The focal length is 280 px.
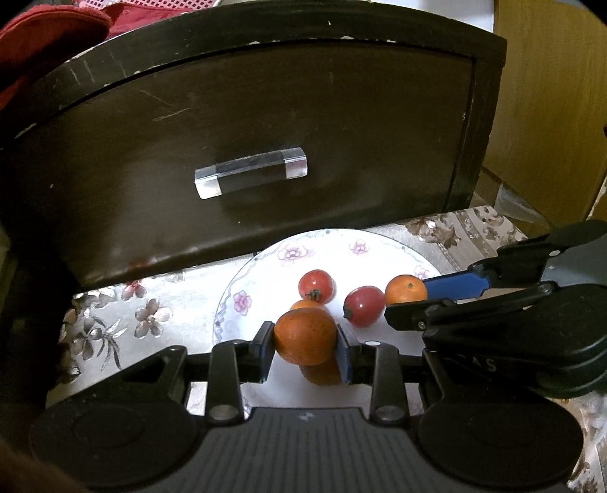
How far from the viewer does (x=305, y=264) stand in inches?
9.89

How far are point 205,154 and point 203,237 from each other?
3.35 inches

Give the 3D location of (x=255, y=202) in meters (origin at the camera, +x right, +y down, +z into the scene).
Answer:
(-0.045, -0.055, 0.250)

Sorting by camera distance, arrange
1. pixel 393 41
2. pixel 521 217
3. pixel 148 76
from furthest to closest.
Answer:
1. pixel 521 217
2. pixel 393 41
3. pixel 148 76

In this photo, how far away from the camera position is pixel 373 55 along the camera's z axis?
174mm

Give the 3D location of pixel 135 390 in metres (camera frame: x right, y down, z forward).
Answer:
(-0.046, 0.034, 0.060)

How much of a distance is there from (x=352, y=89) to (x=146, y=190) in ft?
0.621

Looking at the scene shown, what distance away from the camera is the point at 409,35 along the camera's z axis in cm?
16.1

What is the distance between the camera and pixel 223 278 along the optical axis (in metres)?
0.258

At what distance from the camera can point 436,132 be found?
0.239 metres

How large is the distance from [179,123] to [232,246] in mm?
134

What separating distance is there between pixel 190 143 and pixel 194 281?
12.9cm

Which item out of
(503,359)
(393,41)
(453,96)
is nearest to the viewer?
(503,359)

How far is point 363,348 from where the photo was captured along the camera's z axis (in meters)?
0.113

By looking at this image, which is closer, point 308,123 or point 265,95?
point 265,95

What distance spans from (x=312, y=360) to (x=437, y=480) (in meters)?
0.100

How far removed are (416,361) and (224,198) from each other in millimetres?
203

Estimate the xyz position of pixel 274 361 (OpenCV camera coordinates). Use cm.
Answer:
(-2.3, 7.2, 19.9)

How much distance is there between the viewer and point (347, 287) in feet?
0.790

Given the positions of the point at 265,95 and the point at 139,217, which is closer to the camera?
the point at 265,95

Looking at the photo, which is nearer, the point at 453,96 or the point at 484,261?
the point at 484,261

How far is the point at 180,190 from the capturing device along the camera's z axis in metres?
0.218

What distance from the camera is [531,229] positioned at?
2.010 feet
